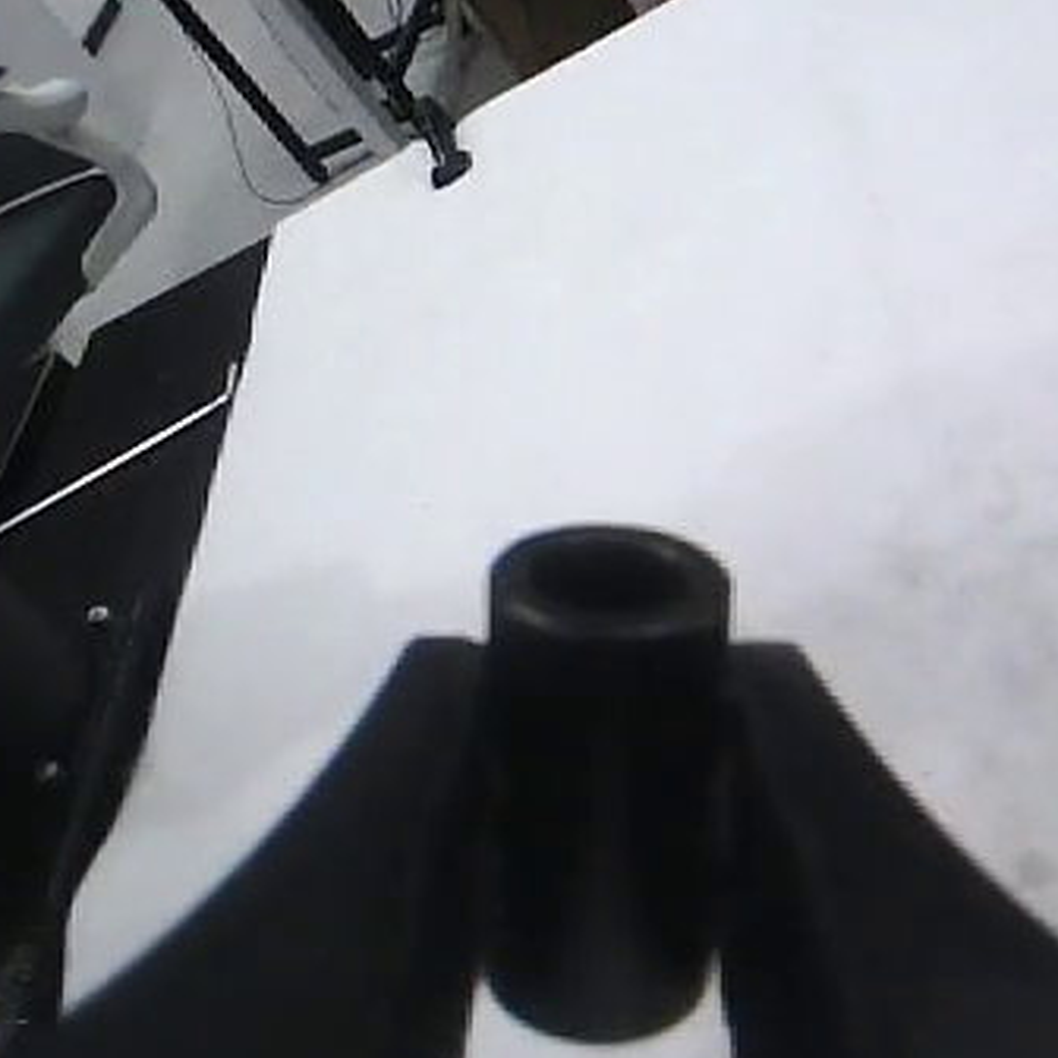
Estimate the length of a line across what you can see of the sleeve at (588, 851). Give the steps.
Actual size: about 3.6 cm
Edges: (565, 1039), (629, 527)
Size in the image = sqrt((629 - 565)^2 + (1039 - 527)^2) = 516 px
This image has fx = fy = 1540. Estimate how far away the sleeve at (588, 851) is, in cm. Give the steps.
Distance = focal length * actual size / size in the image = 1540 * 3.6 / 516 = 10.7 cm
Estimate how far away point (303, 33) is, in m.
2.050
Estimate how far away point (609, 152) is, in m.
0.676
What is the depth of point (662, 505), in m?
0.487
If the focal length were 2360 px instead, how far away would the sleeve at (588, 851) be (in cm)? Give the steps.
Distance = focal length * actual size / size in the image = 2360 * 3.6 / 516 = 16.5 cm
